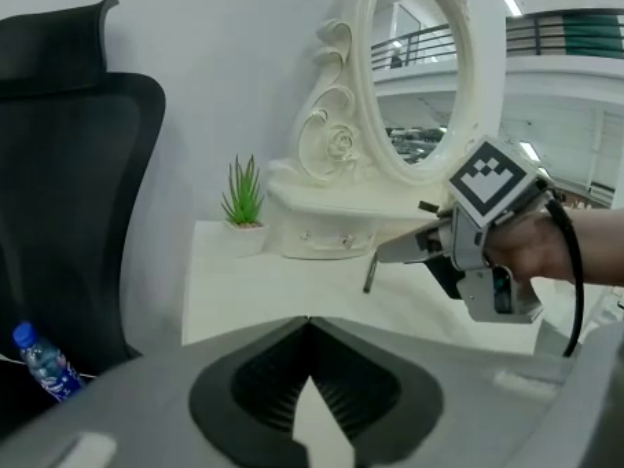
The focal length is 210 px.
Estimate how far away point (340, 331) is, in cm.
8.7
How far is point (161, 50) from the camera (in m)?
0.284
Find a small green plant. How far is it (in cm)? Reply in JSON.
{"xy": [242, 212], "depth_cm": 27.4}
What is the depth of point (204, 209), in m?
0.414
